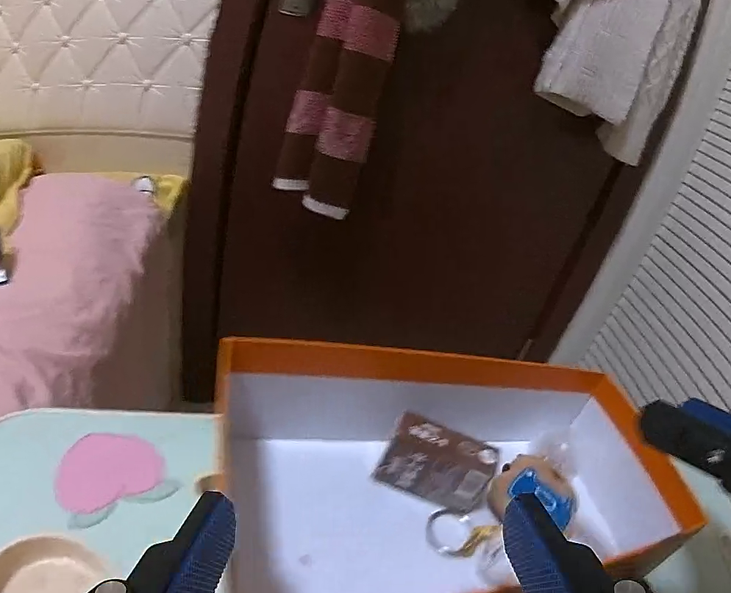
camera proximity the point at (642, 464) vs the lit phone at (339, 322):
lit phone not found
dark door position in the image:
(443, 185)
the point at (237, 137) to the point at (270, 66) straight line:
0.13 m
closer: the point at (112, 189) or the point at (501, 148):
the point at (112, 189)
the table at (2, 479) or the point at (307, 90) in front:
the table at (2, 479)
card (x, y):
(432, 461)
